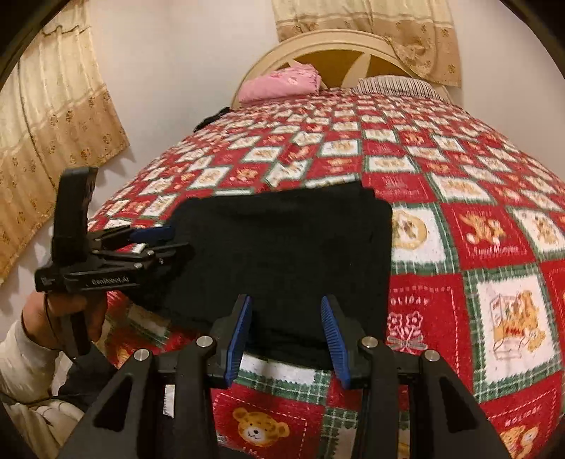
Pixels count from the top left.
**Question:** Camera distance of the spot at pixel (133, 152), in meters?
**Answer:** About 1.433 m

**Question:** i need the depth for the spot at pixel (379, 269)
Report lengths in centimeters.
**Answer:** About 15.0 cm

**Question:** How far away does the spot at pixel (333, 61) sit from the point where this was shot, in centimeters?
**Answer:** About 130.2 cm

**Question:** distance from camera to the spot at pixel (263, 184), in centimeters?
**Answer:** About 37.4 cm

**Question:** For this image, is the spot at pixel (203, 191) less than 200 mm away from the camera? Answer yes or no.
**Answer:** No

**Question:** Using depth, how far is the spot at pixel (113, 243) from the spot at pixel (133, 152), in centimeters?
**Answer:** About 184.4 cm

